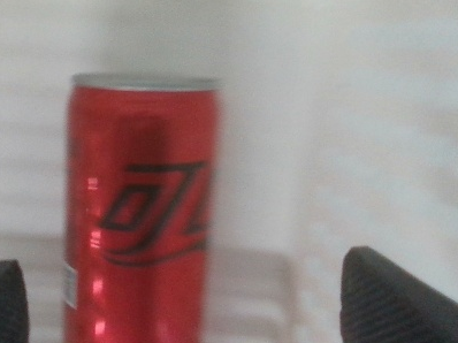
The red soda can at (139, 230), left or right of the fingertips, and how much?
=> I'd say 1.5 centimeters left.
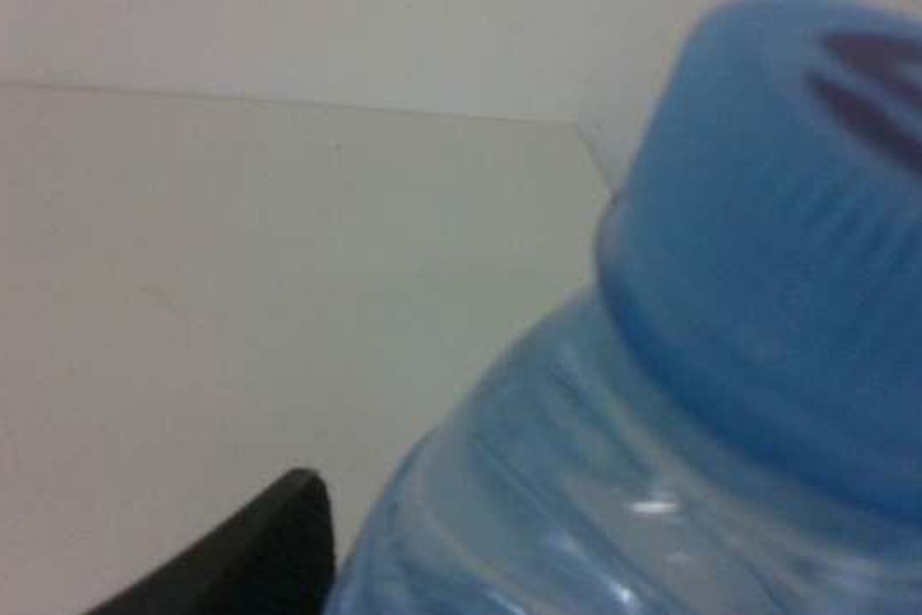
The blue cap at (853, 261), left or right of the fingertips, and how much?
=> I'd say 11.8 centimeters right.
